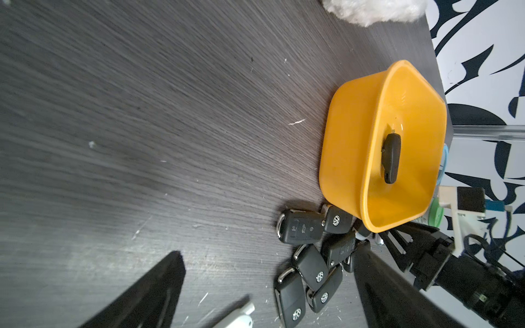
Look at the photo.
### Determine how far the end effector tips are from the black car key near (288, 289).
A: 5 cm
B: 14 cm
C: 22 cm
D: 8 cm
B: 14 cm

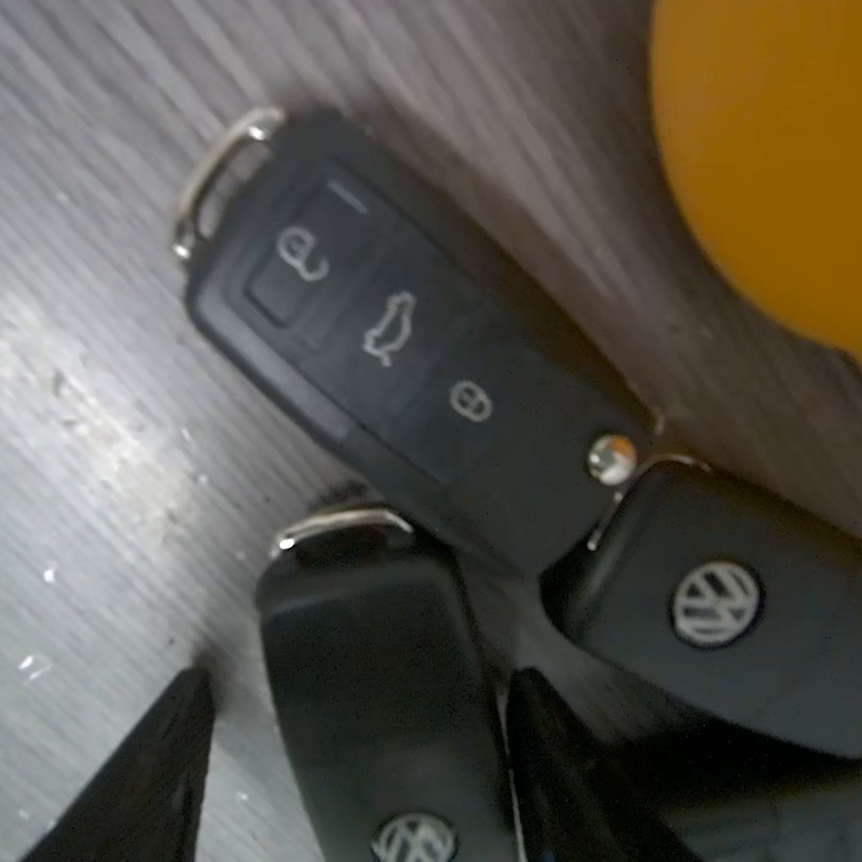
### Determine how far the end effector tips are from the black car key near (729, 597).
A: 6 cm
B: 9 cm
A: 6 cm

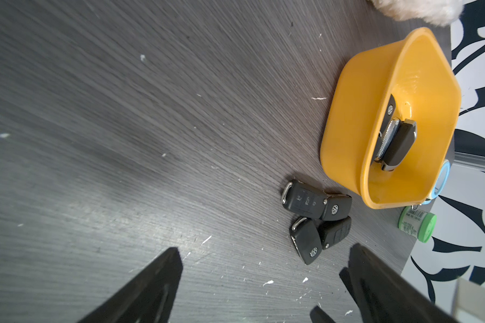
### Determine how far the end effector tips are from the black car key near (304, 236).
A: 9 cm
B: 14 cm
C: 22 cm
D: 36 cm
B: 14 cm

